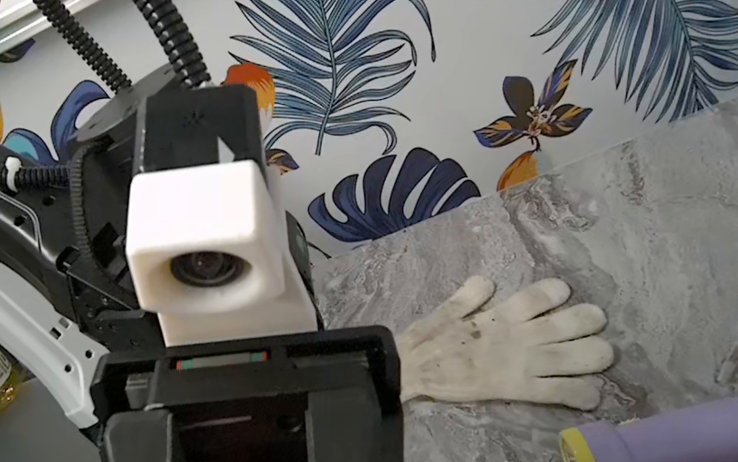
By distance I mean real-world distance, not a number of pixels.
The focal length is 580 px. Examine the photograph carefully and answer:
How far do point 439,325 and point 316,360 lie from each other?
0.423 metres

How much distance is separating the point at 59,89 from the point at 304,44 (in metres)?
0.286

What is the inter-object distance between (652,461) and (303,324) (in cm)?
34.6

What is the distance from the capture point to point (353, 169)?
2.486ft

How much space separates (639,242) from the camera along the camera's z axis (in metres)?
0.607

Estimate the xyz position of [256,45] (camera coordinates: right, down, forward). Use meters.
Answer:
(-0.132, -0.199, 0.650)

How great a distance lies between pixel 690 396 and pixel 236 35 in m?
0.524

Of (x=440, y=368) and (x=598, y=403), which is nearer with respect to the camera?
(x=598, y=403)

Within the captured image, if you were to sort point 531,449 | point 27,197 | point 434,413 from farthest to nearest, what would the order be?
point 434,413 > point 531,449 > point 27,197

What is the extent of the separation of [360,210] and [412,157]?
3.67 inches

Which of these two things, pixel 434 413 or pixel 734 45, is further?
pixel 734 45

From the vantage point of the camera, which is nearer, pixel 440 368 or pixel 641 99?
pixel 440 368

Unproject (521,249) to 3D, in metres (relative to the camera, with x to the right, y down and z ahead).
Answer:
(0.150, 0.018, 0.644)

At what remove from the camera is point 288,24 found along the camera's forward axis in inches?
25.53

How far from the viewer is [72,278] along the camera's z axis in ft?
0.940

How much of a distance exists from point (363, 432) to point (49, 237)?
221mm

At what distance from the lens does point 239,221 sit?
126mm

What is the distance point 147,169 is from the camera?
0.127m

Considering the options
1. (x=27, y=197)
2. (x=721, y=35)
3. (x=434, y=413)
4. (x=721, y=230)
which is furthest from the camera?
(x=721, y=35)

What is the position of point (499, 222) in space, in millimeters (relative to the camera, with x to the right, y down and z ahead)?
(136, -9, 684)

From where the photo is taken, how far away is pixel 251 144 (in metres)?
0.133

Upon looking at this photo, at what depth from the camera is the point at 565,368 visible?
0.519m

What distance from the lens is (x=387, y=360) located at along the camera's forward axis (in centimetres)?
17.6
